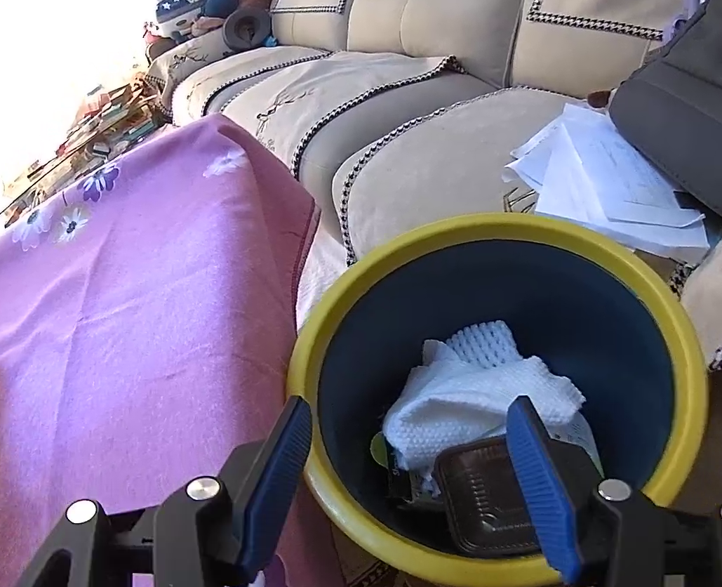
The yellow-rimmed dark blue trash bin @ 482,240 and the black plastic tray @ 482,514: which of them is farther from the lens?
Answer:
yellow-rimmed dark blue trash bin
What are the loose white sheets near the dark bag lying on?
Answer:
On the sofa
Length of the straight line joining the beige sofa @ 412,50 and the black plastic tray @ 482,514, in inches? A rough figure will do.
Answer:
50
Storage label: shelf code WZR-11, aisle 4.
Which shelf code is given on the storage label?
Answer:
The shelf code is WZR-11.
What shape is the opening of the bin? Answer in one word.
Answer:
Round
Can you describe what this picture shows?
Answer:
A gripper is held over a yellow-rimmed bin containing white material and a dark plastic tray, with a purple floral cloth on the left and a beige sofa behind.
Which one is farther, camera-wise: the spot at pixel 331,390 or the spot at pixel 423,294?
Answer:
spot at pixel 423,294
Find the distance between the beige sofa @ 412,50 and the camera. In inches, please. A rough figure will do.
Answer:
45
